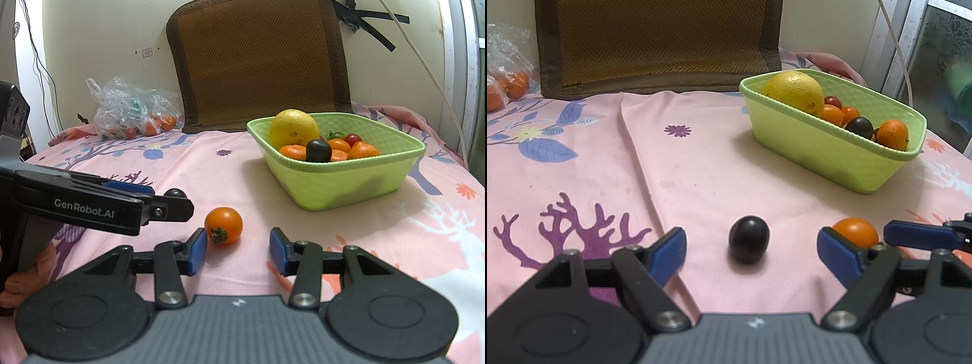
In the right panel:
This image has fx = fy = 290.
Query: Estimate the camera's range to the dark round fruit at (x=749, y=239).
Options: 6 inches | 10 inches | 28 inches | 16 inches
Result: 6 inches
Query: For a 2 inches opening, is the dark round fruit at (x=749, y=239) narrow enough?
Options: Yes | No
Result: Yes
